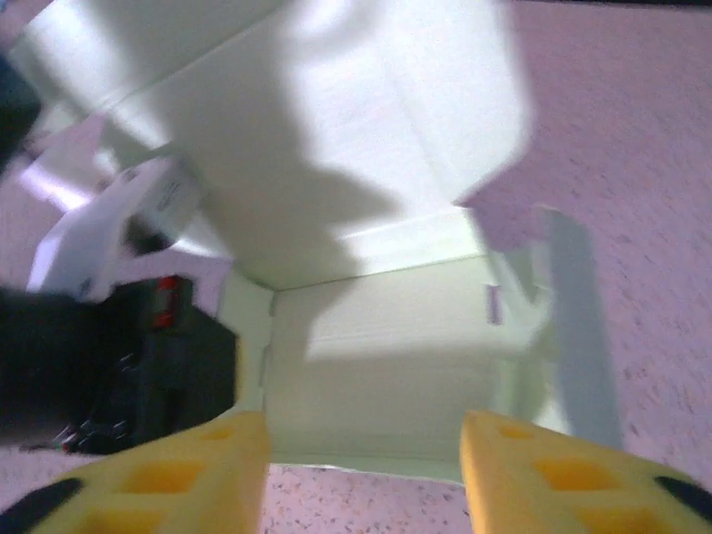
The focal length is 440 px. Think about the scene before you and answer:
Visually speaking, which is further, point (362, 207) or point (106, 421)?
point (362, 207)

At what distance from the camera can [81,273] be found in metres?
0.167

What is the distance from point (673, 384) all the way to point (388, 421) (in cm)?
16.7

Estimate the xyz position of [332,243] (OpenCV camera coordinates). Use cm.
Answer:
(-1.4, -1.6, 24.7)

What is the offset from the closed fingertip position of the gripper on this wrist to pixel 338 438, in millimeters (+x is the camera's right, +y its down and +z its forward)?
(-12, 62, 157)

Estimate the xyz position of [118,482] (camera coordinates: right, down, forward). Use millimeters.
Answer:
(-36, 32, 65)

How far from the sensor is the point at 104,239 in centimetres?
17.1

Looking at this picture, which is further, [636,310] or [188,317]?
[636,310]

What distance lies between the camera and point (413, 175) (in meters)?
0.199

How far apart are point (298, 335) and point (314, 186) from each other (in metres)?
0.110

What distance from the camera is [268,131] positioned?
0.188 meters

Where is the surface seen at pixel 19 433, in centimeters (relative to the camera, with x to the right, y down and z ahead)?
(-10.8, 5.2, 13.8)

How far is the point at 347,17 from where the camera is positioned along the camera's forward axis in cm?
14.6

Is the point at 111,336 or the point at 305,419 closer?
the point at 111,336

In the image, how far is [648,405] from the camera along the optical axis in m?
0.246

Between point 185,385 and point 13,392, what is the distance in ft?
0.175

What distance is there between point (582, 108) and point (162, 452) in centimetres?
40.4

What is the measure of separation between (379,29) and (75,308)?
147mm

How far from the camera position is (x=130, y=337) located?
0.515 feet

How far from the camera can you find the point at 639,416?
244 mm

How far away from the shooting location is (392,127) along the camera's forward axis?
17.9cm

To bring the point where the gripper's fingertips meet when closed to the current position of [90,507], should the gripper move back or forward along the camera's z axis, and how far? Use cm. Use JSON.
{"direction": "back", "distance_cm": 3.4}

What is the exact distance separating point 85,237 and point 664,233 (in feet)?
1.141

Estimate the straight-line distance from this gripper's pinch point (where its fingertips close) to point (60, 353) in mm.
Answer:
114

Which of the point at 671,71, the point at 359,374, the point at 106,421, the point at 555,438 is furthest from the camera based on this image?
the point at 671,71

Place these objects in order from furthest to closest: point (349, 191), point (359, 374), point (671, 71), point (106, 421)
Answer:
point (671, 71) → point (359, 374) → point (349, 191) → point (106, 421)

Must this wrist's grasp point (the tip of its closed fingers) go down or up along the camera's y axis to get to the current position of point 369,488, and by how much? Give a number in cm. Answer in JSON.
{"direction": "down", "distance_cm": 8.5}
